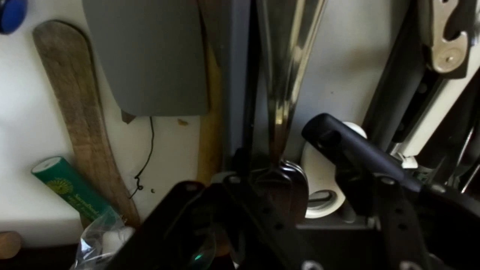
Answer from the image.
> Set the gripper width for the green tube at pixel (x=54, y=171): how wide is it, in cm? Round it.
Best guess: 2 cm.
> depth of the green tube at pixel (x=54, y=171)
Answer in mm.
181 mm or so.
